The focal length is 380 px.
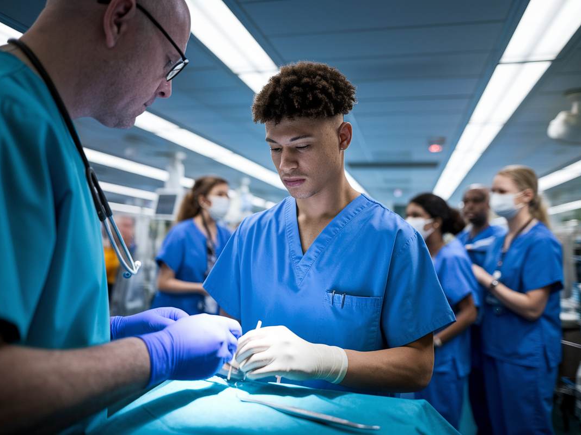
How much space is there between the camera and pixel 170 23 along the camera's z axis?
34.5 inches

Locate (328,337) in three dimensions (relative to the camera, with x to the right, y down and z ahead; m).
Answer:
(0.11, 0.37, 1.15)

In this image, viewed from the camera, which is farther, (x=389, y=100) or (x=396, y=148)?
(x=396, y=148)

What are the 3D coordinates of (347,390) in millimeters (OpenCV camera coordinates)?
(172, 531, 1161)

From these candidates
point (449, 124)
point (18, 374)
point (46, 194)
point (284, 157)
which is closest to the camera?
point (18, 374)

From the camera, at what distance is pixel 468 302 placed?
8.25 feet

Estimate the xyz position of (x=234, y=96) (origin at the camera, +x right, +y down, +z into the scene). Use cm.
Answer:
(-63, -136, 419)

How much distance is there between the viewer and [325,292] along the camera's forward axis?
1175 millimetres

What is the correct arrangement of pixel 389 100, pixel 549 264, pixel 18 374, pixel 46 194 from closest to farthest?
pixel 18 374, pixel 46 194, pixel 549 264, pixel 389 100

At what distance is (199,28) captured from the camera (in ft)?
9.09

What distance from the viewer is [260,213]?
1471 mm

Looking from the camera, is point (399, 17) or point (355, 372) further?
point (399, 17)

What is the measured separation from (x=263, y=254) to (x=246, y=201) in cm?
663

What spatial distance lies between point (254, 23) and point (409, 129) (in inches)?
129

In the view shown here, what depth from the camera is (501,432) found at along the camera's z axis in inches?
95.3

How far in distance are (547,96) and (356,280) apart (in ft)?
13.3

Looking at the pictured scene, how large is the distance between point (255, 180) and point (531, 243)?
25.6ft

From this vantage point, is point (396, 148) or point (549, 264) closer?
point (549, 264)

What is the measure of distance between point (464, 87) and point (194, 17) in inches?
106

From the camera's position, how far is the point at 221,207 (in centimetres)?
330

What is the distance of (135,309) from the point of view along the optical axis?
4121 mm

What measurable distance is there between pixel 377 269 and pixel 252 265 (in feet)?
1.42

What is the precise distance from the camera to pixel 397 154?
22.5 ft
